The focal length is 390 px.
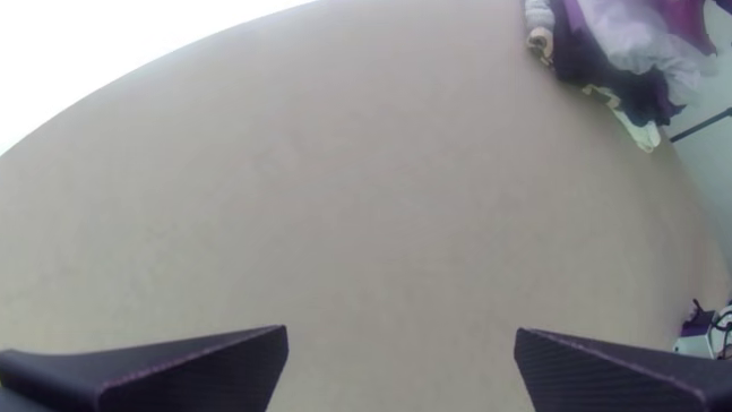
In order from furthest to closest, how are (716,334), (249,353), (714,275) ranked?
(714,275), (716,334), (249,353)

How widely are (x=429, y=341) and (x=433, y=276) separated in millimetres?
59

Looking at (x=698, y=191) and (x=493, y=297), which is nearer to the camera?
(x=493, y=297)

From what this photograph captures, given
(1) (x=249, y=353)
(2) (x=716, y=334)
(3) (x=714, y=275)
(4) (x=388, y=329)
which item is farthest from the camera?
(3) (x=714, y=275)

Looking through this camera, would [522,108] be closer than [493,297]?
No

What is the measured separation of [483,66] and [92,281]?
47.8 centimetres

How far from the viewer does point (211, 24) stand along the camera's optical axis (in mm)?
371

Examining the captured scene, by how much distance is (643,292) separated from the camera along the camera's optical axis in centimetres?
42.5

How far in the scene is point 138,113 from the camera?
313 mm

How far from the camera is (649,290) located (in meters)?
0.432

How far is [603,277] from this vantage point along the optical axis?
0.409 meters

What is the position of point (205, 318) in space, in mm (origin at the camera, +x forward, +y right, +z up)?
(280, -128, -86)

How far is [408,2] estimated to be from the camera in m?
0.451

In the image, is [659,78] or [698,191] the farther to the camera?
[698,191]

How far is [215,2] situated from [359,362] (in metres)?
0.411

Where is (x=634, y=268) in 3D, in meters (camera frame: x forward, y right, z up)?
(0.432, 0.360, -0.079)

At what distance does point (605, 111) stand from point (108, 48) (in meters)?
0.670

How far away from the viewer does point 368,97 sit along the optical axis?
0.385 meters

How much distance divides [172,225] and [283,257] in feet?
0.322

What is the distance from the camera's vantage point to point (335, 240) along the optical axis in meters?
0.330

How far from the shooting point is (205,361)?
0.222 ft

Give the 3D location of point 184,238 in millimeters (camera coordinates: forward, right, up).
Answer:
(295, -148, -24)

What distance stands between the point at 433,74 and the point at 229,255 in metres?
0.291
